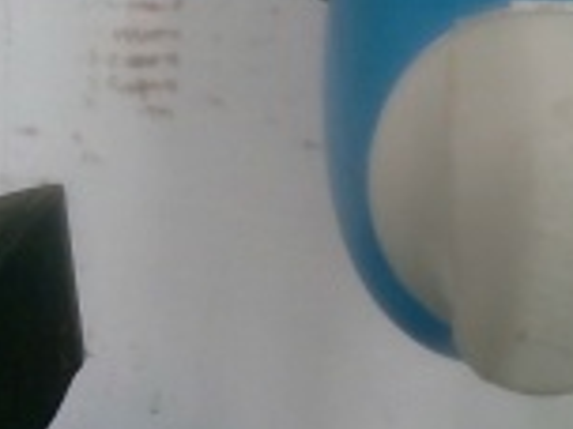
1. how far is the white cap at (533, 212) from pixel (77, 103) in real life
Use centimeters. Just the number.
32.4
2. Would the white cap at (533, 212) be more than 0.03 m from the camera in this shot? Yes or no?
yes
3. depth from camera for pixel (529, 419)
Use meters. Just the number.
0.360
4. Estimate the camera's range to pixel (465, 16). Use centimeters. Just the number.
7.3
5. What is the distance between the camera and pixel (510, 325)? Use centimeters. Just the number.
6.7
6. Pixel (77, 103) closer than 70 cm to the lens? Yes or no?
yes
